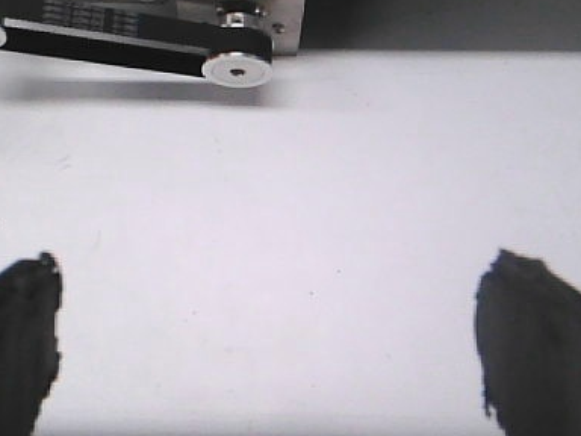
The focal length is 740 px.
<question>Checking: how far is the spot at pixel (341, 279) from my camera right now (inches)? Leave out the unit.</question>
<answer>11.6</answer>
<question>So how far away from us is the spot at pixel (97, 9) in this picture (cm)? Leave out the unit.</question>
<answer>25.5</answer>
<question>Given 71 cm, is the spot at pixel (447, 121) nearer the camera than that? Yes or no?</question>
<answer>yes</answer>
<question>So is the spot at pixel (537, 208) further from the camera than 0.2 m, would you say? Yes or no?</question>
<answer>yes</answer>
